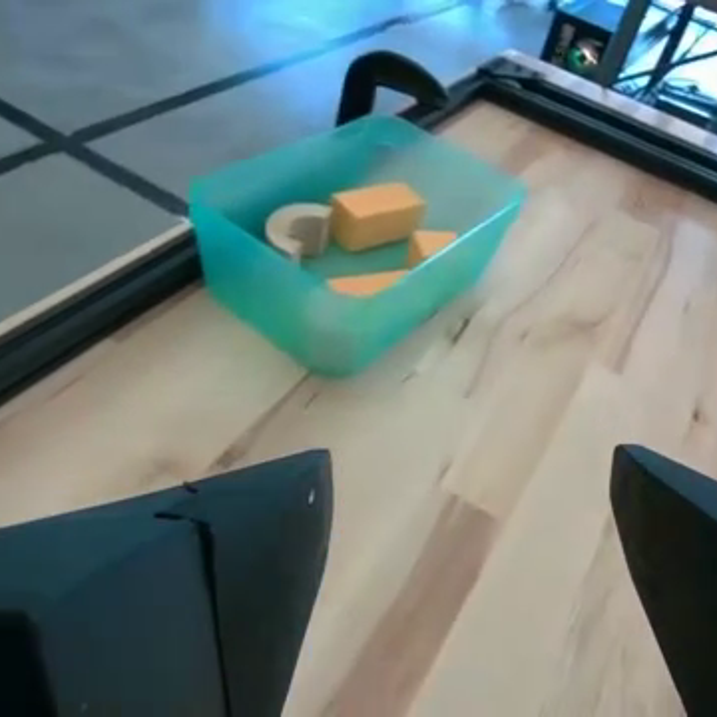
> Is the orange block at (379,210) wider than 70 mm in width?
No
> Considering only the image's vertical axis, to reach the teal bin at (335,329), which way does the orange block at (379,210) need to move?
down
